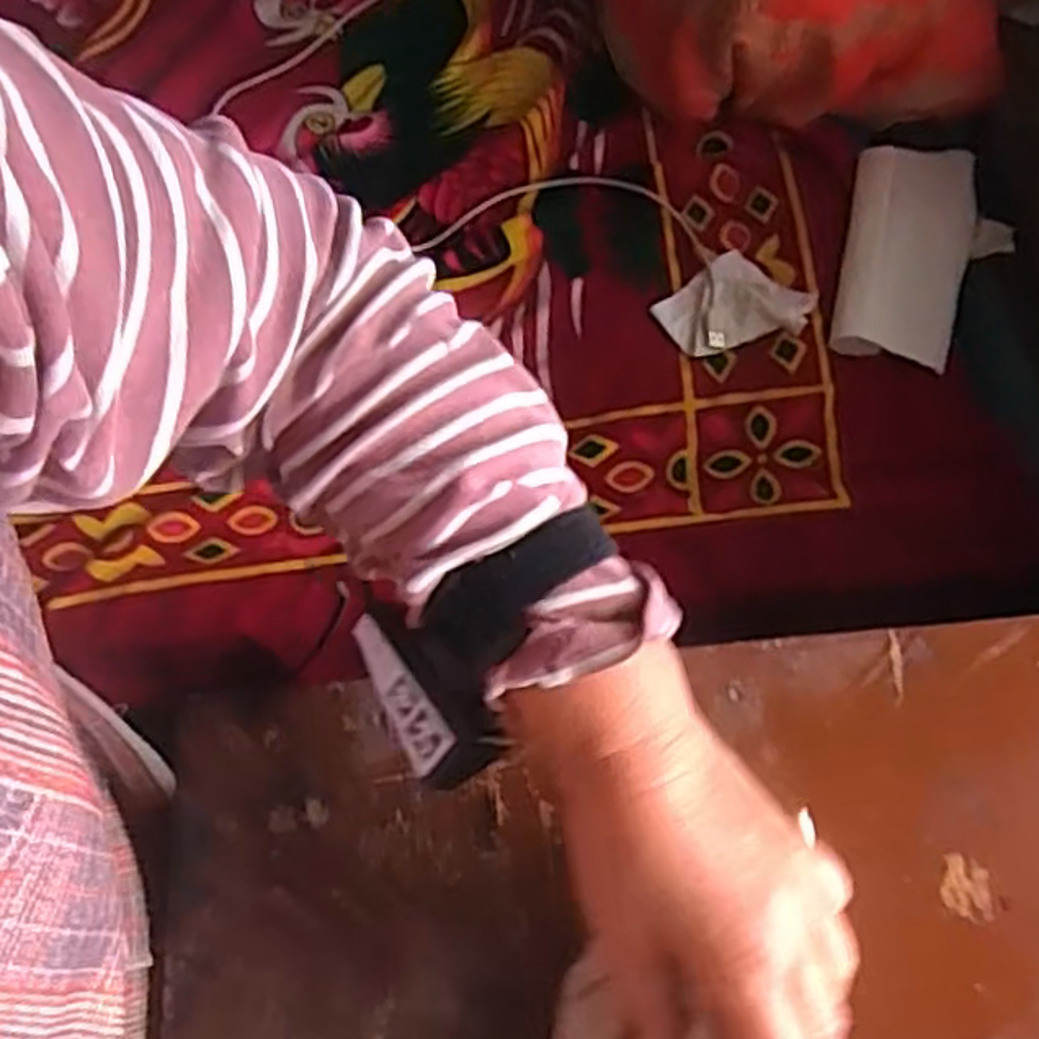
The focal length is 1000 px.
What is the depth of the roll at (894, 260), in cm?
76.3
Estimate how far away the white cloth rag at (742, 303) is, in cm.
75.3
